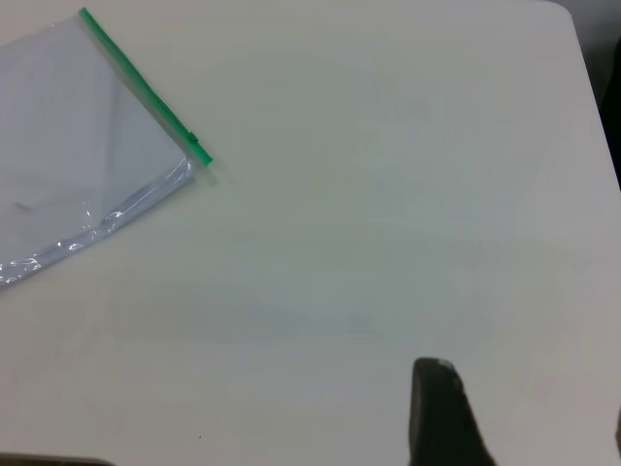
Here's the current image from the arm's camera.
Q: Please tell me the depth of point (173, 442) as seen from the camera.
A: About 45.5 centimeters
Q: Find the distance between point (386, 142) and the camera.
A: About 60.6 centimeters
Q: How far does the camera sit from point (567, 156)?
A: About 59.3 centimeters
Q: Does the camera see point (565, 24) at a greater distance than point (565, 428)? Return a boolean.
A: True
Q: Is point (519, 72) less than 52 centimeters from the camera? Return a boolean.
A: False
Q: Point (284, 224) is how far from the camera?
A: About 55.5 centimeters
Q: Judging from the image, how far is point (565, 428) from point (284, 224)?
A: About 28.7 centimeters
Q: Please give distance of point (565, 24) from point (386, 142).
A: About 28.2 centimeters
